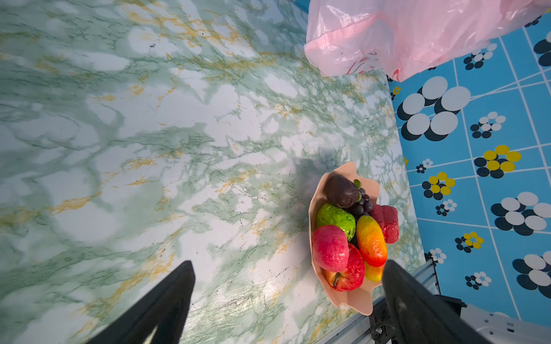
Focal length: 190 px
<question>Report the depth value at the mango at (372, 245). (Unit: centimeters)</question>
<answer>approx. 32.9 centimeters</answer>
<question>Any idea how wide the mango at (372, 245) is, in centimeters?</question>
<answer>approx. 4.5 centimeters</answer>
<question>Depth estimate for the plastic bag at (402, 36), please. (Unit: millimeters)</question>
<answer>approx. 178 millimeters</answer>
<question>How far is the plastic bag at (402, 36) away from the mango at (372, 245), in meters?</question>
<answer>approx. 0.289 meters</answer>
